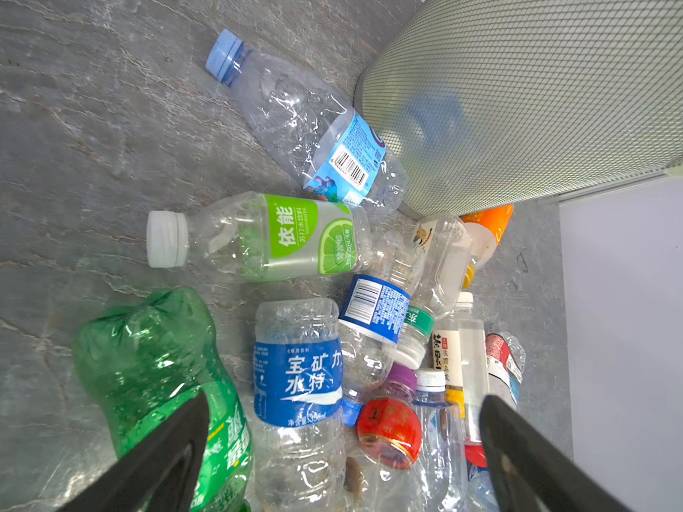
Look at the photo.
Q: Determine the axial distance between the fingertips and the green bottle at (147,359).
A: Roughly 4.3cm ahead of the tips.
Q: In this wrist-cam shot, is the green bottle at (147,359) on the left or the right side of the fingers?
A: Left, no doubt.
